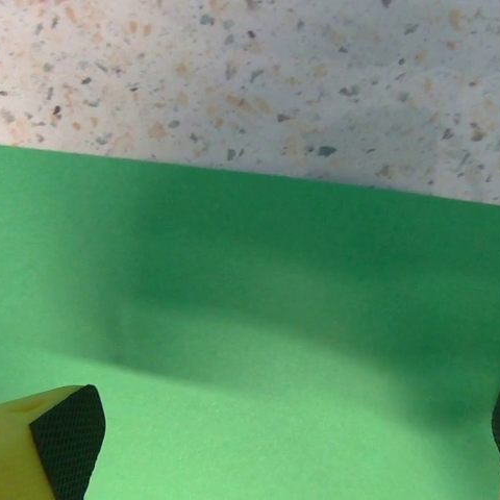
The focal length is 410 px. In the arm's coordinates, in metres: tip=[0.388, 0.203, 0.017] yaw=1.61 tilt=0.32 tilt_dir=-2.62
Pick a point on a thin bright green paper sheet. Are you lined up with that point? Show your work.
Thin bright green paper sheet: pixel (285, 339)
Going straight down, the gripper lands at: (301, 388)
Error right in the image ≈ -0.003 m
Error up in the image ≈ 0.013 m
Image right, in the arm's axes = (cos(yaw), sin(yaw)) = (cos(1.61), sin(1.61)) = (-0.039, 0.999)
Image up, in the arm's axes = (-sin(yaw), cos(yaw)) = (-0.999, -0.039)
Move = error right * image right + error up * image up = -0.003 * (-0.039, 0.999) + 0.013 * (-0.999, -0.039) = (-0.013, -0.004) m
Goal = tip + move = (0.388, 0.203) + (-0.013, -0.004) = (0.375, 0.199) m
Length of the move = sqrt((-0.013)^2 + (-0.004)^2) = 0.014 m
Lined up (within 0.02 m)? 0.014 < 0.02, so yes
